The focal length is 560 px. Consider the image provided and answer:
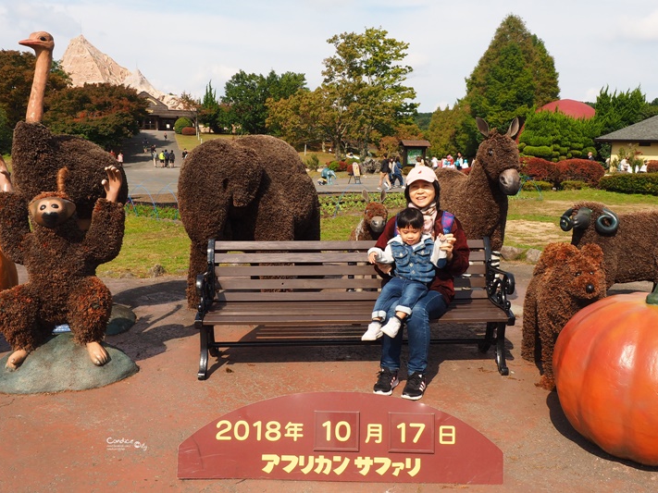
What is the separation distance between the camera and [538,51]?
60.7 meters

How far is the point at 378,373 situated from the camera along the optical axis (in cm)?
491

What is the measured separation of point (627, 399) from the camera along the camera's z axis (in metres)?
3.29

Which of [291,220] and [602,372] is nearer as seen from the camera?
[602,372]

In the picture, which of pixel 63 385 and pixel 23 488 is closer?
pixel 23 488

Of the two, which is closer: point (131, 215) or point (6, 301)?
point (6, 301)

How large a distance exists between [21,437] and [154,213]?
42.9 ft

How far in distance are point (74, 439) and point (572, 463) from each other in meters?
3.31

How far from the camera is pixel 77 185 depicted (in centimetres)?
565

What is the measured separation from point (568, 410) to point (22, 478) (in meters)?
3.47

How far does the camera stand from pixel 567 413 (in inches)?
146

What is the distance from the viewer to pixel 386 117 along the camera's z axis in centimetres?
4355

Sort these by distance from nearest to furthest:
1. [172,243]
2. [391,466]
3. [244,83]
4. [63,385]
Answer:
[391,466], [63,385], [172,243], [244,83]

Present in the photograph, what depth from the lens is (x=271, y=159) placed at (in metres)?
6.94

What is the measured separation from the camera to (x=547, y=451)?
3.67 metres

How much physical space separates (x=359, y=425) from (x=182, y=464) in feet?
3.43

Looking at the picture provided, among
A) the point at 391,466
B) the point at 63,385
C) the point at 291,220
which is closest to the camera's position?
the point at 391,466

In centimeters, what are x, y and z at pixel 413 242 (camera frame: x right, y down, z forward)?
(71, -3, 466)

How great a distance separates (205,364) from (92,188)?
2.32m

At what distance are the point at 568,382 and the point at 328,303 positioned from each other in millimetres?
2271

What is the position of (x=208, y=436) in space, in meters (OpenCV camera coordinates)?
(-0.68, 1.08, 3.17)

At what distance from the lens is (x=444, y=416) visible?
3082mm

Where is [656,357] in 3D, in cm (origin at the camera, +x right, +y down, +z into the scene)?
(195, 66, 327)
